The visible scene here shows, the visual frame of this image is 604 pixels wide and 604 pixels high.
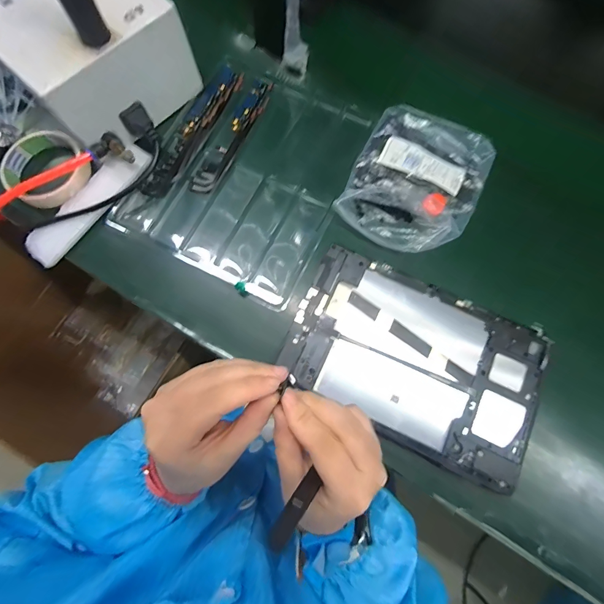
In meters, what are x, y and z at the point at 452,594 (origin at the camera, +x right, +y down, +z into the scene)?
(0.402, 0.775, 0.943)

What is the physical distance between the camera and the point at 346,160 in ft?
1.334

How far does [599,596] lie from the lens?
0.308 m

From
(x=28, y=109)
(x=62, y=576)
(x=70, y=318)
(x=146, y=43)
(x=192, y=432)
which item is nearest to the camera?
(x=192, y=432)

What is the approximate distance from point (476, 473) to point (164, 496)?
0.852ft

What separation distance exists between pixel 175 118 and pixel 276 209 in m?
0.175

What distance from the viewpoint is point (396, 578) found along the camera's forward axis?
26.7 centimetres

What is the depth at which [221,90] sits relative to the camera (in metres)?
0.425

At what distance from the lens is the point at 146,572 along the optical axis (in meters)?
0.248

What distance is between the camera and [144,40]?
0.334 meters

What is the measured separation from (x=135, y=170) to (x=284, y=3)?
0.247 meters

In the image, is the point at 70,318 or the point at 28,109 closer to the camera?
the point at 28,109

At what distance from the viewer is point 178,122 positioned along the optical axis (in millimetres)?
412

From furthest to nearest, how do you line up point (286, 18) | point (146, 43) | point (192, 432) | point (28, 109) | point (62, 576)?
point (28, 109)
point (286, 18)
point (146, 43)
point (62, 576)
point (192, 432)

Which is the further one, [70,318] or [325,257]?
[70,318]

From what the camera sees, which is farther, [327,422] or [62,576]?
[62,576]

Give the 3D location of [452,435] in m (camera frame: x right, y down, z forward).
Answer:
(0.138, 0.121, 0.317)

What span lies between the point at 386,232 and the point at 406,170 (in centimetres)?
7.5

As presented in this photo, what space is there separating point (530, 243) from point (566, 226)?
52 mm

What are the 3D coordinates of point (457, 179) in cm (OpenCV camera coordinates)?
(17.8, -14.0, 38.3)

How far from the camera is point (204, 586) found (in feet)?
0.822

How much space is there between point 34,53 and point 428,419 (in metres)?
0.503

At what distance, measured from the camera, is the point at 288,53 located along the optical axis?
40.9cm
